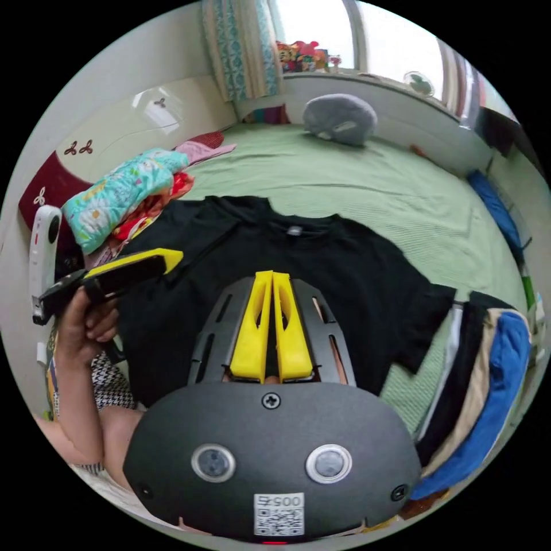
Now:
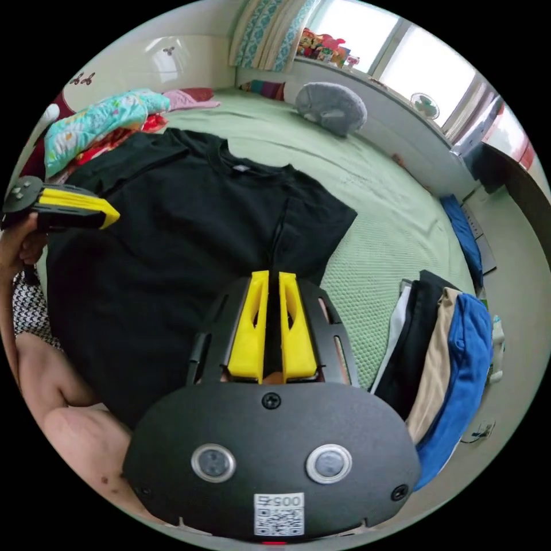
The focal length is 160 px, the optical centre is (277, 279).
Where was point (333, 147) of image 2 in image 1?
[359, 165]
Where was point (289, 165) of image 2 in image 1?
[336, 214]
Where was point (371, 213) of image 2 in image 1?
[417, 240]
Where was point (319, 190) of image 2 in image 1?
[370, 236]
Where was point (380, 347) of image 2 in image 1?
[438, 371]
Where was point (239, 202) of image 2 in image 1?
[306, 270]
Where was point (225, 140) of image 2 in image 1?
[267, 199]
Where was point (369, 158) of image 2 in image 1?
[393, 163]
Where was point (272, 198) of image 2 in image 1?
[333, 258]
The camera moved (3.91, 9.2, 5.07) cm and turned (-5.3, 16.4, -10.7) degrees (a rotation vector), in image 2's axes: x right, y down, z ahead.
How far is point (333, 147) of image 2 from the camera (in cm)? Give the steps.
Same point in image 1: (359, 165)
Lens distortion: too large to triangulate
Depth ≈ 54.6 cm
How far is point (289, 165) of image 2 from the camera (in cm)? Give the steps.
Same point in image 1: (336, 214)
Lens distortion: too large to triangulate
Depth ≈ 30.7 cm
